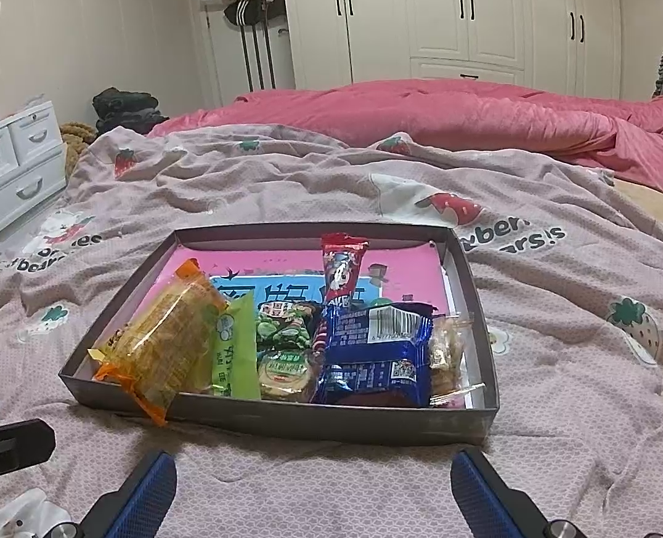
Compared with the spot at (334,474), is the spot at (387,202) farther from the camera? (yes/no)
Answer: Yes.
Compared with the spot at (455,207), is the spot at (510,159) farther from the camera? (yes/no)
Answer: Yes.
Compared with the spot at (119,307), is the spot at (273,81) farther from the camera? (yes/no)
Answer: Yes.
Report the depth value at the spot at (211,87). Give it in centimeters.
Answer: About 310.9 cm from the camera.
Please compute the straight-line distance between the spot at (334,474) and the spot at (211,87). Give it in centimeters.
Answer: Roughly 362.3 cm.
